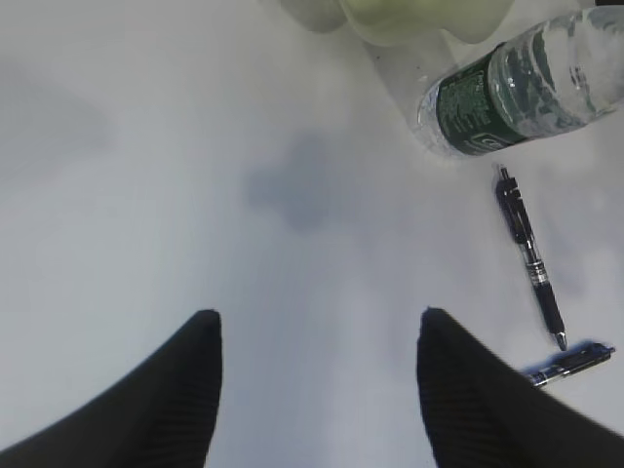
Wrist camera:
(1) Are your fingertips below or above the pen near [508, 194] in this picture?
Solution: Below
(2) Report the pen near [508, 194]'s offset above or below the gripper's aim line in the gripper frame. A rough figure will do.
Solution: 4cm down
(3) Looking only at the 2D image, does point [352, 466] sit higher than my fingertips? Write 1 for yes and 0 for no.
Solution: 0
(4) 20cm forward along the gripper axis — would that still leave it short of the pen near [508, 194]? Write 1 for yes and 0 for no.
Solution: 1
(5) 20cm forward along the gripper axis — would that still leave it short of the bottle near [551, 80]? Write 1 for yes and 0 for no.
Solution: 0
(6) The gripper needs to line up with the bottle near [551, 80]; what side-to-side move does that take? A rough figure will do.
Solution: 12cm to the right
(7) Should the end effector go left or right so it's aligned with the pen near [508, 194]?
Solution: Right
